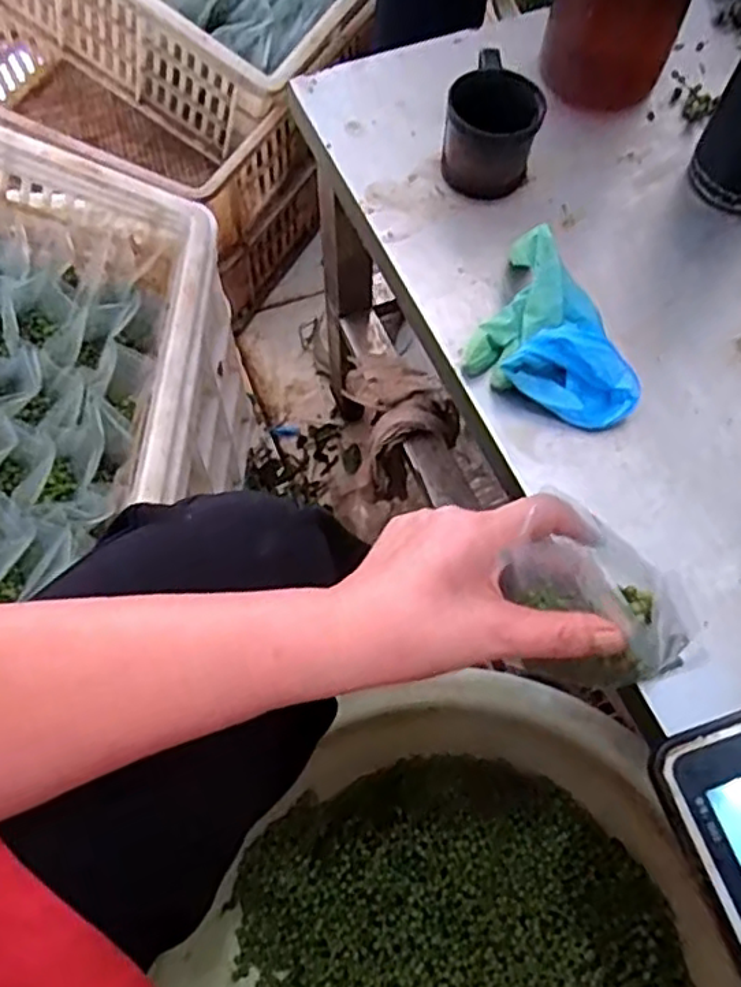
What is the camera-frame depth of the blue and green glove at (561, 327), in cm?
45.9
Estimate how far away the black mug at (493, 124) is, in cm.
52.5
